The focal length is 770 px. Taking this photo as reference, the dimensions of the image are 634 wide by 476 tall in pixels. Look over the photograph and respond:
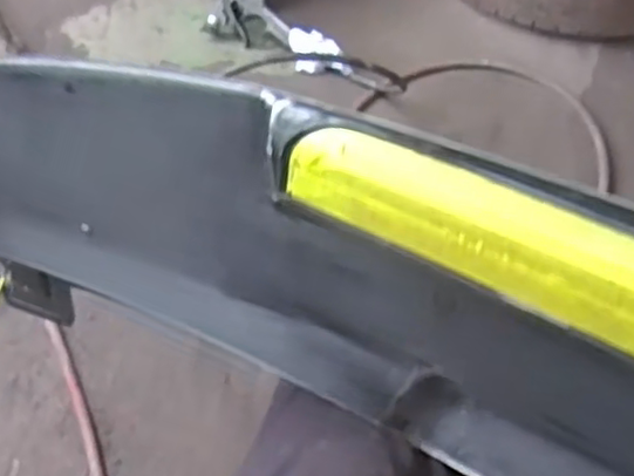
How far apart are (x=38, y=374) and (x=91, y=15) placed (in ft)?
2.337

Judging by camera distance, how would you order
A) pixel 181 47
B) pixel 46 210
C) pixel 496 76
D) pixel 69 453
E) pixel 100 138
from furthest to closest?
pixel 181 47 > pixel 496 76 > pixel 69 453 > pixel 46 210 > pixel 100 138

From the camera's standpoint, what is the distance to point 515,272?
0.311m

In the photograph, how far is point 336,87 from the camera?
122.8 centimetres

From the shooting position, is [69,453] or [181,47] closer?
[69,453]

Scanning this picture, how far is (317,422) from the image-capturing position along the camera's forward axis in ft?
1.484

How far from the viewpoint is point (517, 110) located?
3.763ft

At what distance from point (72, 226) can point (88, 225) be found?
0.046ft

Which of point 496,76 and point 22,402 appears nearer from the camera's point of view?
point 22,402

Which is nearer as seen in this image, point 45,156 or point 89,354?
point 45,156

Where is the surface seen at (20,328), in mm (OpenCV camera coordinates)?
(-375, 115, 957)

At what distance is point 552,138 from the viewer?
112.8 cm

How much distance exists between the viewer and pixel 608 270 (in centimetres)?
29.0

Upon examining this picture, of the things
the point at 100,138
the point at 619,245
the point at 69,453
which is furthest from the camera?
the point at 69,453

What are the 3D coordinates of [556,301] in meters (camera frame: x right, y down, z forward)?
(0.093, 0.025, 0.307)

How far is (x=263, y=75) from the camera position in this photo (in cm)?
126.0

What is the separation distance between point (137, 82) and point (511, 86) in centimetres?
86.7

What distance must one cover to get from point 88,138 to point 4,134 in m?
0.070

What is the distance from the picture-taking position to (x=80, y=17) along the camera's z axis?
1345mm

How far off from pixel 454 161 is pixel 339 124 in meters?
0.053

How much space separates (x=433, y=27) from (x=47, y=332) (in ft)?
2.525

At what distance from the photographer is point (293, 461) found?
0.449m

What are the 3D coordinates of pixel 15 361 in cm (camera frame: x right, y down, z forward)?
(-36.8, 15.1, 92.7)
